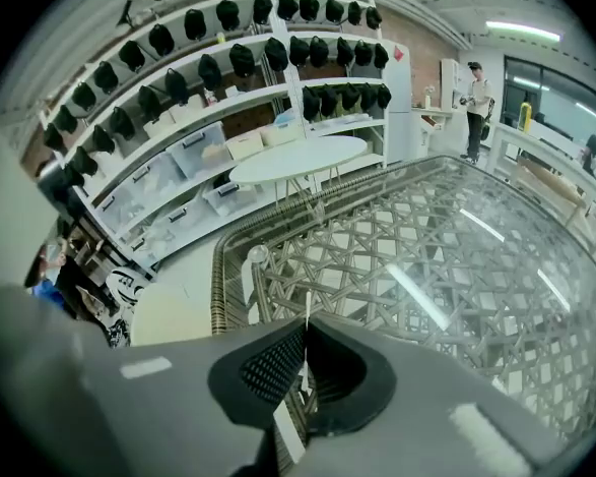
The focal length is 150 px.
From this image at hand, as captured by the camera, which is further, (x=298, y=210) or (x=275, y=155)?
(x=275, y=155)

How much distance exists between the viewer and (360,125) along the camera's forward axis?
4.100 ft

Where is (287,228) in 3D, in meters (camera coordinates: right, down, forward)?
(-0.017, -0.017, 0.254)

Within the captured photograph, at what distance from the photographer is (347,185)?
277 millimetres

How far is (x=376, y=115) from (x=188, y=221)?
7.063 feet

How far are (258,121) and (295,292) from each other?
1906 millimetres

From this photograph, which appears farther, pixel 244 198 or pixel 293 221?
pixel 244 198

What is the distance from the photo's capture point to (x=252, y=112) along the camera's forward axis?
136.1 cm

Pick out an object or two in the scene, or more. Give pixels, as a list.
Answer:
- thin white scrap (308, 314)
- cream trash bin (169, 316)

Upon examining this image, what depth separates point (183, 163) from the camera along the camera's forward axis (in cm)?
91.8

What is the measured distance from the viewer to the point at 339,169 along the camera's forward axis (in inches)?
60.87

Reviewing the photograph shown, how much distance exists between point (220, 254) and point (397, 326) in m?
0.24

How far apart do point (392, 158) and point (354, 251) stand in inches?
82.97

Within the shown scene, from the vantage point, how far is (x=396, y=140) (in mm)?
1491

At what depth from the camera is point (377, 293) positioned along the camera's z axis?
0.14 metres

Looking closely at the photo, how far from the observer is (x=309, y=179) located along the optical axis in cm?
139.4

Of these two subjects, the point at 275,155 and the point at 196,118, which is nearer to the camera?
the point at 275,155

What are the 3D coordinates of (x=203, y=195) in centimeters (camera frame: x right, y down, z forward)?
(-73.9, -33.4, 108.7)
